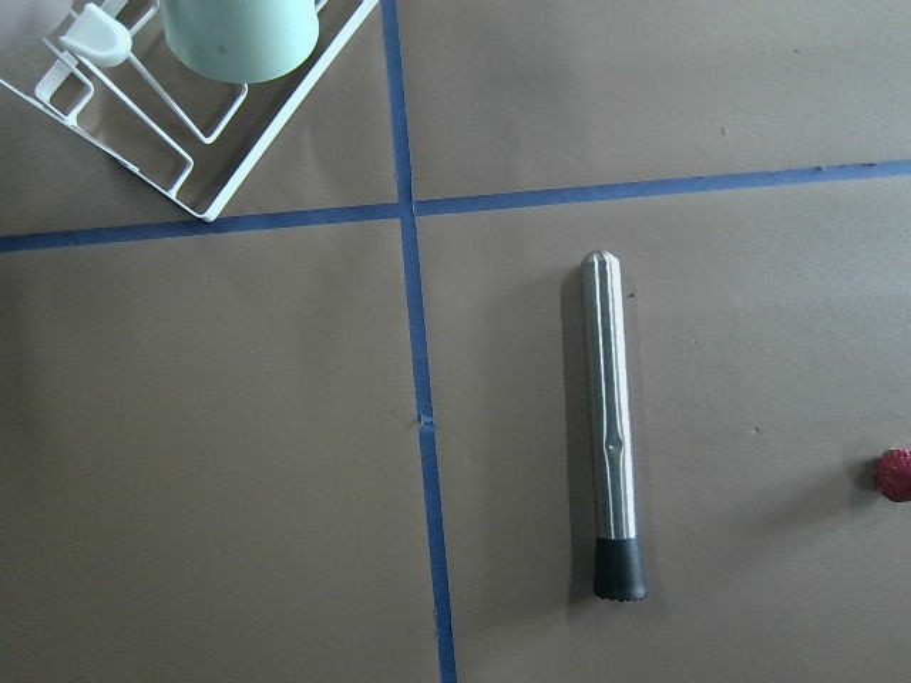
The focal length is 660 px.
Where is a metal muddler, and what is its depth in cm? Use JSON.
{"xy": [618, 558], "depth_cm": 39.1}
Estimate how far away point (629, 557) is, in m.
0.391
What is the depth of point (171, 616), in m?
0.403
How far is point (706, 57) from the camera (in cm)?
42.5
